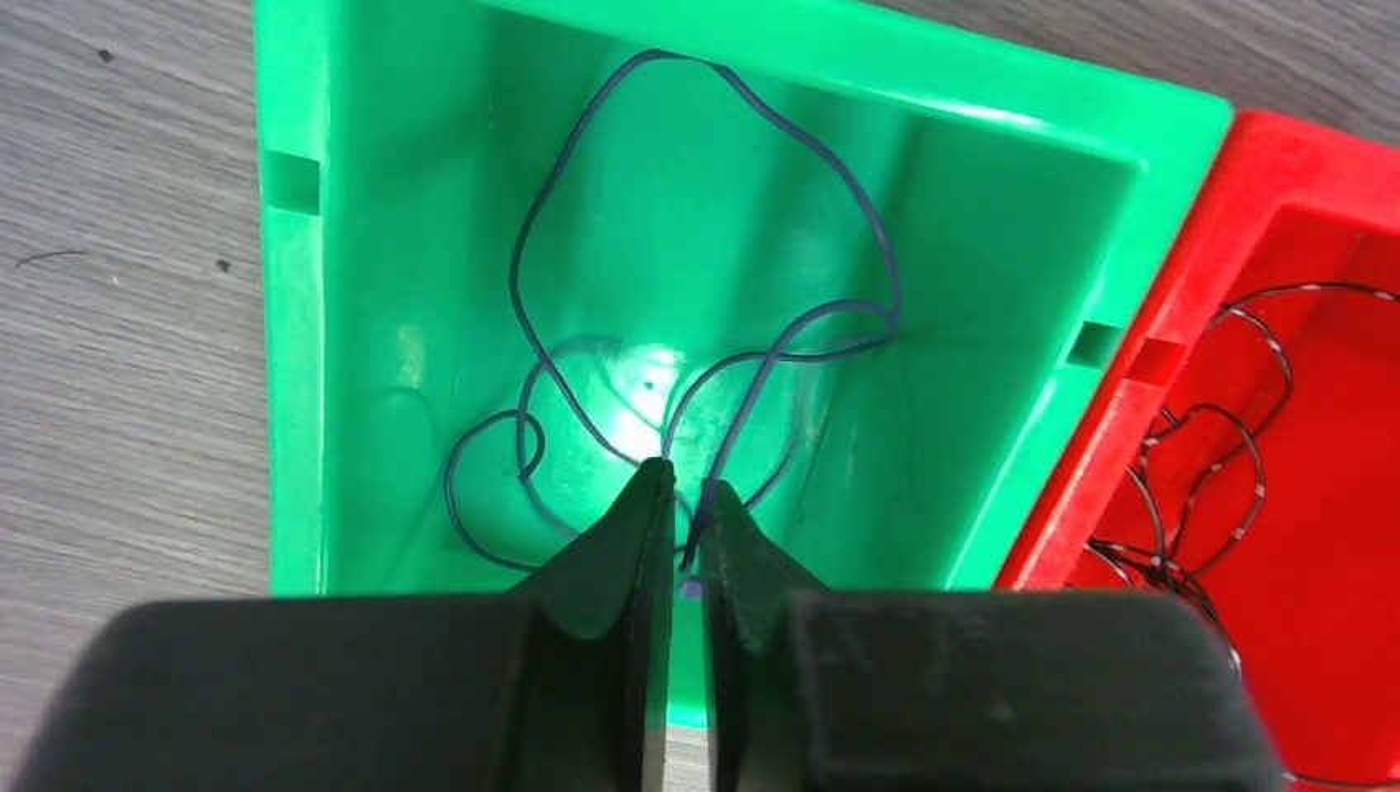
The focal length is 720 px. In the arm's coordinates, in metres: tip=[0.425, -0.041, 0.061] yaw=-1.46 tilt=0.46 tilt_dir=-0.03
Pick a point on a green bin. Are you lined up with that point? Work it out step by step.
Green bin: pixel (420, 152)
Where the gripper would land: (676, 400)
Gap right in the image ~ -0.043 m
Gap up in the image ~ 0.067 m
Image right, in the arm's axes = (cos(yaw), sin(yaw)) = (cos(-1.46), sin(-1.46)) = (0.111, -0.994)
Image up, in the arm's axes = (-sin(yaw), cos(yaw)) = (0.994, 0.111)
Move = gap right * image right + gap up * image up = -0.043 * (0.111, -0.994) + 0.067 * (0.994, 0.111) = (0.062, 0.050) m
Goal = tip + move = (0.425, -0.041) + (0.062, 0.050) = (0.487, 0.009) m
Distance to move = sqrt(0.062**2 + 0.050**2) = 0.080 m
Lined up (within 0.02 m)? 0.080 >= 0.02, so no
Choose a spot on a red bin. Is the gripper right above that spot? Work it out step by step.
Red bin: pixel (1314, 586)
Where the gripper would land: (676, 400)
Gap right in the image ~ 0.157 m
Gap up in the image ~ -0.038 m
Image right, in the arm's axes = (cos(yaw), sin(yaw)) = (cos(-1.46), sin(-1.46)) = (0.111, -0.994)
Image up, in the arm's axes = (-sin(yaw), cos(yaw)) = (0.994, 0.111)
Move = gap right * image right + gap up * image up = 0.157 * (0.111, -0.994) + (-0.038) * (0.994, 0.111) = (-0.020, -0.160) m
Goal = tip + move = (0.425, -0.041) + (-0.020, -0.160) = (0.405, -0.201) m
Distance to move = sqrt((-0.020)**2 + (-0.160)**2) = 0.161 m
Lined up (within 0.02 m)? 0.161 >= 0.02, so no
